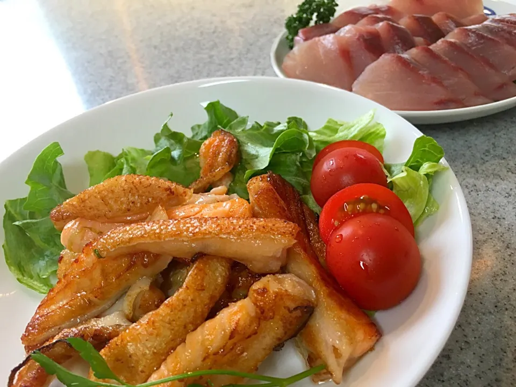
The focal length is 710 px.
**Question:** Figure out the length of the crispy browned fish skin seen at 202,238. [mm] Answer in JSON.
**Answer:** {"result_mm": 69}

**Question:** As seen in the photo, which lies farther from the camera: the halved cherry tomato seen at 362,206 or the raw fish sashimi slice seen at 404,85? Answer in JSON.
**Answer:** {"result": "raw fish sashimi slice"}

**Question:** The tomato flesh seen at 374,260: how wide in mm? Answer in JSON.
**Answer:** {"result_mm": 28}

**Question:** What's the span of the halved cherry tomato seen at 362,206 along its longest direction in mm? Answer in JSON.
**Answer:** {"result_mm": 29}

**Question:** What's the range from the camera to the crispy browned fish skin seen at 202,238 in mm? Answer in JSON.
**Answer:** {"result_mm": 231}

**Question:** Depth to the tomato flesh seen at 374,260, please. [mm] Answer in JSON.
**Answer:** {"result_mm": 227}

